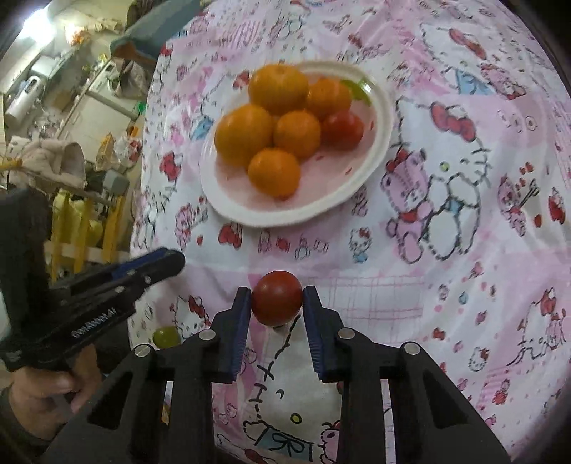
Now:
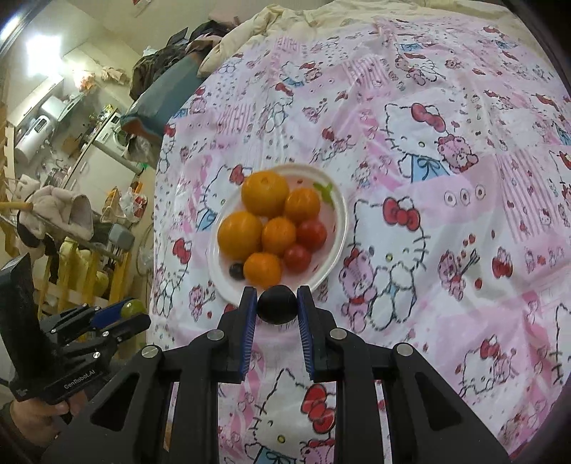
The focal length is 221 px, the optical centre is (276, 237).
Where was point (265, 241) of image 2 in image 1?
[279, 137]
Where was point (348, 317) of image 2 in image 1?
[396, 239]
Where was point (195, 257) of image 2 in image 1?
[185, 171]
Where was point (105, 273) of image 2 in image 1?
[100, 221]
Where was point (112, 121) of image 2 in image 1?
[107, 70]
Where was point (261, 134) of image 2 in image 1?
[272, 43]
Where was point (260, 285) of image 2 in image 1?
[271, 193]
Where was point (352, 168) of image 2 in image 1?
[388, 70]
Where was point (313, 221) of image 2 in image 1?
[345, 112]
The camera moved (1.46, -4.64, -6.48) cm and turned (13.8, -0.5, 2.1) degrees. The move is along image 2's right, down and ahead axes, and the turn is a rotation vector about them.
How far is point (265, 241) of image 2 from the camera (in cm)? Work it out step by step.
Match in image 1: (279, 137)
Lens distortion: too large to triangulate
Depth ≈ 25.4 cm
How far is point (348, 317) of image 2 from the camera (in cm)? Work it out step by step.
Match in image 1: (396, 239)
Lens distortion: too large to triangulate
Depth ≈ 19.6 cm
